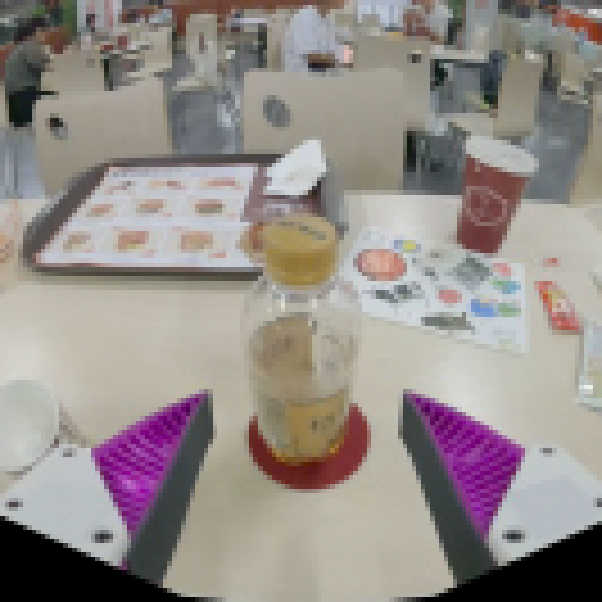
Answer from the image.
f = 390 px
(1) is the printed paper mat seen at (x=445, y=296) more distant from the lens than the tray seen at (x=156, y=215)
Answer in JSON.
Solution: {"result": false}
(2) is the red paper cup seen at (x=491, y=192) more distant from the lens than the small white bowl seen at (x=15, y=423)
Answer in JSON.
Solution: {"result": true}
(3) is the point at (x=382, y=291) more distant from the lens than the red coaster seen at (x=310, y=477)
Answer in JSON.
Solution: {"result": true}
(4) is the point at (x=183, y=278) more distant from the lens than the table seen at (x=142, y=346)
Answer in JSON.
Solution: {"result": true}
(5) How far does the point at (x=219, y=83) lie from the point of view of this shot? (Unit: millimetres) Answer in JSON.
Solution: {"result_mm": 2334}
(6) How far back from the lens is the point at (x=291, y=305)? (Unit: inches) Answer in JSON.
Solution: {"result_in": 6.6}
